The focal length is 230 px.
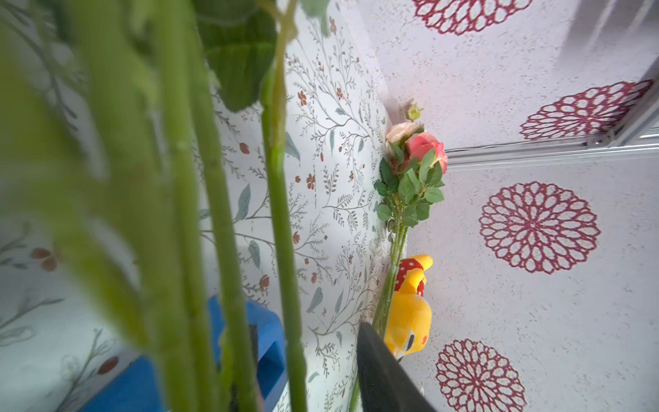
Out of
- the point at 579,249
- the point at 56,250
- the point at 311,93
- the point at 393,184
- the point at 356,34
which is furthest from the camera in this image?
the point at 579,249

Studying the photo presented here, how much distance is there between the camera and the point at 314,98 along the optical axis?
0.26 metres

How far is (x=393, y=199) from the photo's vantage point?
0.44 m

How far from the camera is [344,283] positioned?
0.32m

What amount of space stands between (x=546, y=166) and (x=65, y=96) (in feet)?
2.72

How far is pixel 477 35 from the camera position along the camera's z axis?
1.156 feet

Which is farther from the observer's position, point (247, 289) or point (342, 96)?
point (342, 96)

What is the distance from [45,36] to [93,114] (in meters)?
0.03

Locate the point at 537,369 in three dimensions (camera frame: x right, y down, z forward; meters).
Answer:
(0.486, 0.334, 0.496)

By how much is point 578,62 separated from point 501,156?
0.27 m

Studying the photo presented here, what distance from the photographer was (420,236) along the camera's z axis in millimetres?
683

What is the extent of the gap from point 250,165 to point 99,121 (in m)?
0.09

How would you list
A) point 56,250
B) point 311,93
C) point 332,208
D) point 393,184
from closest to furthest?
point 56,250 < point 311,93 < point 332,208 < point 393,184

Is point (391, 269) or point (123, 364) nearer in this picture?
point (123, 364)

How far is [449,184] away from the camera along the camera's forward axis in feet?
2.21

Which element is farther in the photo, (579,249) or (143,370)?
(579,249)

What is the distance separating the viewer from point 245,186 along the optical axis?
0.18m

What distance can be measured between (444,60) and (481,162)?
13.96 inches

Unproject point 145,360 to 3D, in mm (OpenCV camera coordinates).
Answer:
(-86, 75, 118)

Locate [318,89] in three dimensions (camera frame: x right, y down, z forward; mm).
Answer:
(6, -123, 262)

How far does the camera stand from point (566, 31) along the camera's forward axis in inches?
12.90

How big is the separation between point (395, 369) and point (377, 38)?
44.5 centimetres

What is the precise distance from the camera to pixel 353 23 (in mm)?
338
